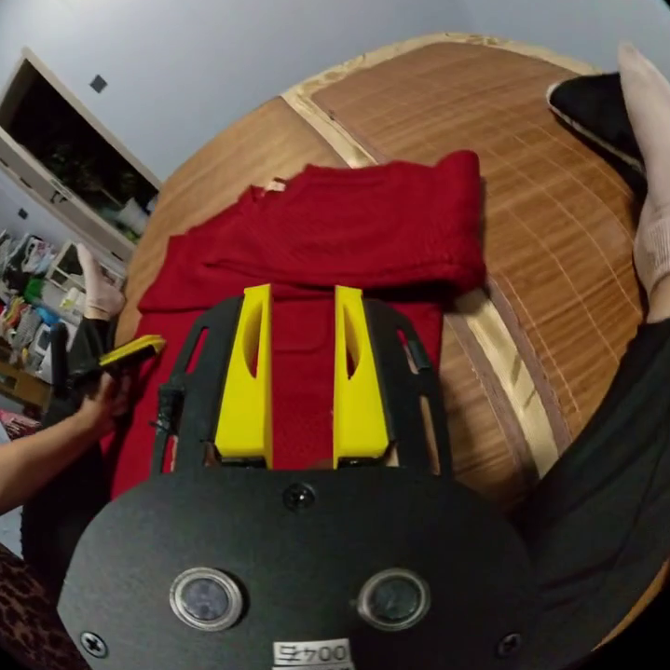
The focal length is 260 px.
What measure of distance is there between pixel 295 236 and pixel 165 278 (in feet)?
1.078

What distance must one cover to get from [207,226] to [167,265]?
12.7 cm

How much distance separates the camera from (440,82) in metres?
0.390

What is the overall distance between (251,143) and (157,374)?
742 millimetres

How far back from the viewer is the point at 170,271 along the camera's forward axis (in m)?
0.461

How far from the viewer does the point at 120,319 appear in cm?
51.5

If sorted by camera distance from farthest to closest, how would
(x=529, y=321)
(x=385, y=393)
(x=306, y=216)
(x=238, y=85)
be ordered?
(x=238, y=85) → (x=306, y=216) → (x=529, y=321) → (x=385, y=393)

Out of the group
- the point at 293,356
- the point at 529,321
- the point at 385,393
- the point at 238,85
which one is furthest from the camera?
the point at 238,85

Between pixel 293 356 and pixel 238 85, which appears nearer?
pixel 293 356

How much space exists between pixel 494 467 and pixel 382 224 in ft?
0.826

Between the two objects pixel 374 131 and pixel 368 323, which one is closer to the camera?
pixel 368 323

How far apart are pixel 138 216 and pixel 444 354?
11.893 feet

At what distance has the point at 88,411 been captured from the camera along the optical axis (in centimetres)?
27.2

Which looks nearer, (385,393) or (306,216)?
(385,393)

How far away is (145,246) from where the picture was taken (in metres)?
0.668

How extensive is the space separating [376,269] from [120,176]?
153.64 inches

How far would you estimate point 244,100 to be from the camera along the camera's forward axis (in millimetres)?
1126

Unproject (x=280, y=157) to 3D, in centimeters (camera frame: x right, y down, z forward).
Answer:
(-12.0, -40.6, 49.7)

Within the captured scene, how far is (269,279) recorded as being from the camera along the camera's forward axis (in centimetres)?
31.2

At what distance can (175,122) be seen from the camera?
3.707 ft

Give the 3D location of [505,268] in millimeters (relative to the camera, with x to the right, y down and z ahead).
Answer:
(158, -55, 205)

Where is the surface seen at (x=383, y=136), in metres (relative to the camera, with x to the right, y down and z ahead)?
(0.096, -0.343, 0.369)

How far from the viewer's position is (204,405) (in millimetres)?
69
